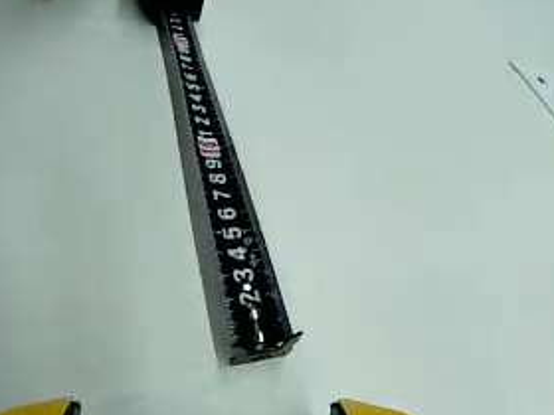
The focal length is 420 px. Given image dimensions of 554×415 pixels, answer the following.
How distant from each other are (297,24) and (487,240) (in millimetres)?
207

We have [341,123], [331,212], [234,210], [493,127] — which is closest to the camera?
[234,210]

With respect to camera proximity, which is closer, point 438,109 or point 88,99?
point 88,99

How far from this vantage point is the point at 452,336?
0.177m

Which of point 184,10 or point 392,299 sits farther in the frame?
point 184,10

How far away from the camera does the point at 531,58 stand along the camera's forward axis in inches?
13.97

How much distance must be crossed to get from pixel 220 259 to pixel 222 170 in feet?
0.153

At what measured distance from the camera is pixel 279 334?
0.150 m

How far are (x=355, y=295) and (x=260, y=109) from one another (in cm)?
11.9

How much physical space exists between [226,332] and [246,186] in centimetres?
6.6

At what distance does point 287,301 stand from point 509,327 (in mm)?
117

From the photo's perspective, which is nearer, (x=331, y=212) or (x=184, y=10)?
(x=331, y=212)

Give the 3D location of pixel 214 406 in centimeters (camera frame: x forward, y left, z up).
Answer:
(14.5, 2.1, -7.6)

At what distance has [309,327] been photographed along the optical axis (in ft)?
0.557

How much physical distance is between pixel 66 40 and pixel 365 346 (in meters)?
0.274

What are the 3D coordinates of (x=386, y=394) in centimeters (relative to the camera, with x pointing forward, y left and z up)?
(15.8, -4.8, -7.7)

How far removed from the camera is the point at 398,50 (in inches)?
11.92

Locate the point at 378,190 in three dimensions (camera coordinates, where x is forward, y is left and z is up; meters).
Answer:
(0.217, -0.054, 0.009)

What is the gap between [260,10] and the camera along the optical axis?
0.306m

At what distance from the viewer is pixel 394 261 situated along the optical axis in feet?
0.638

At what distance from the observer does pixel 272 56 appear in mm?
271

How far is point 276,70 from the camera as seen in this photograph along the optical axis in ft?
0.860

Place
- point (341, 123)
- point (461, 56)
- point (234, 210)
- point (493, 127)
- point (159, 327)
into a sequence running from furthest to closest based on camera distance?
point (461, 56)
point (493, 127)
point (341, 123)
point (234, 210)
point (159, 327)
